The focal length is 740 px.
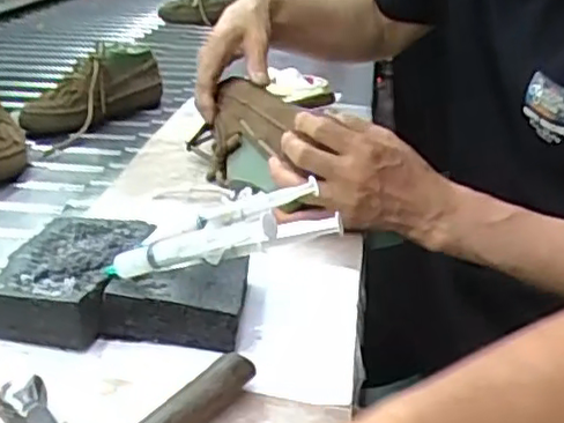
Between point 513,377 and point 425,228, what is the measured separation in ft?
1.172

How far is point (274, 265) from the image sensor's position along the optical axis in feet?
1.984

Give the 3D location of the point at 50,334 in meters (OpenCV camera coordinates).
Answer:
(-0.145, 0.077, 0.461)

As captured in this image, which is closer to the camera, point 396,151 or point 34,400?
point 34,400

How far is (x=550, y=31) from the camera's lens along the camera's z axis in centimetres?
69.9

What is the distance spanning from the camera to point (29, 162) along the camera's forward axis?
931mm

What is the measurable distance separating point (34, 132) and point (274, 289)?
56.3 cm

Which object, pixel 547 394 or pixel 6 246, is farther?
pixel 6 246

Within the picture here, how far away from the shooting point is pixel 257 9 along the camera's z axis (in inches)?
32.58

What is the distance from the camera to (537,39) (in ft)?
2.328

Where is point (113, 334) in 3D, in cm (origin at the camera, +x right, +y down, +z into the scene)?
(-10.7, 7.9, 47.0)

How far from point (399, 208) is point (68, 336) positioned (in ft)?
0.974

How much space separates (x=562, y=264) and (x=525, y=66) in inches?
8.31

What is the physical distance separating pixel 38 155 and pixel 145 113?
0.241m

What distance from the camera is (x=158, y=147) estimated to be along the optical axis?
2.774 feet

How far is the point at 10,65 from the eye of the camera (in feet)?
5.441

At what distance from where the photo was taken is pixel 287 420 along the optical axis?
16.18 inches

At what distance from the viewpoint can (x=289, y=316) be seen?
651 mm

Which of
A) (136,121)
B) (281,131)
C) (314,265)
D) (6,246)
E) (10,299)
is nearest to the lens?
(10,299)

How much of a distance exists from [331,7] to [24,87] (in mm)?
660

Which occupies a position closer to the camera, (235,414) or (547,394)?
(547,394)

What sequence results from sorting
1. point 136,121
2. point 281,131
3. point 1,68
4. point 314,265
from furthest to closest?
point 1,68 > point 136,121 > point 281,131 > point 314,265

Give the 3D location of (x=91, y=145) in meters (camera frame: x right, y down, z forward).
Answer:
(-0.260, -0.091, 1.010)
